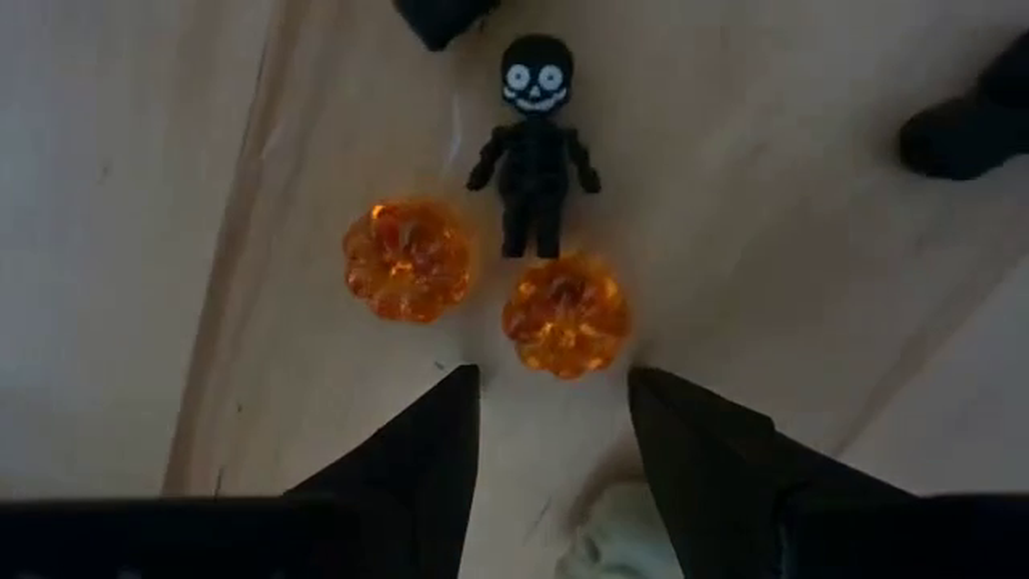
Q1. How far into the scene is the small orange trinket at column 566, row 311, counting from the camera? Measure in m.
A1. 0.098 m

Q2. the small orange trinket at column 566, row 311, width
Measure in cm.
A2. 2.3 cm

